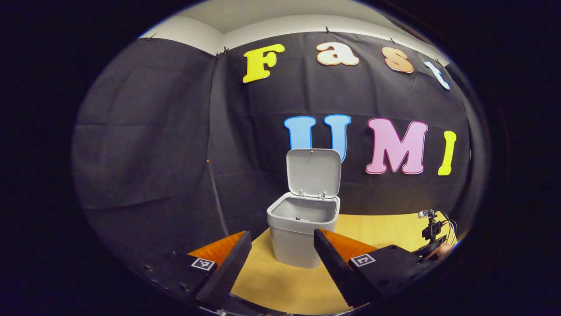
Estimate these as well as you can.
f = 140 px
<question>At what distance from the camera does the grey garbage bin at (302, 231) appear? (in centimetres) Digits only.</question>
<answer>32.3</answer>
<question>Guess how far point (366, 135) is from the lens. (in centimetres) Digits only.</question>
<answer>58.6</answer>
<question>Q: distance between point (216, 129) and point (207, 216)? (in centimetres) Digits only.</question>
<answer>58.6</answer>
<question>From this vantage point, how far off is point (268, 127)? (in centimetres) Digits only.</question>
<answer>77.4</answer>
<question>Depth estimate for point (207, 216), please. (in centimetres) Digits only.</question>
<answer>70.3</answer>
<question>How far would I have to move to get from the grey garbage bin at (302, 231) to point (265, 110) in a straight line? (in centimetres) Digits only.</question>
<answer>70.1</answer>
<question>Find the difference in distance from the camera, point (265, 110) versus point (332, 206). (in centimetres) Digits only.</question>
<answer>29.4</answer>
